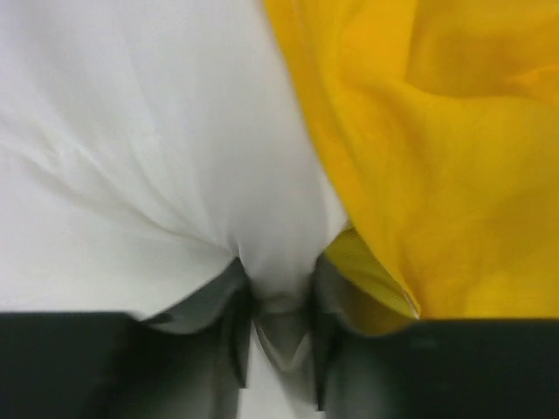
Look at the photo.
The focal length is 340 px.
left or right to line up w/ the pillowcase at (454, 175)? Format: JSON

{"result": "right"}

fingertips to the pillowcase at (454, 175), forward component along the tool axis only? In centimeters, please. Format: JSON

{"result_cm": 1.9}

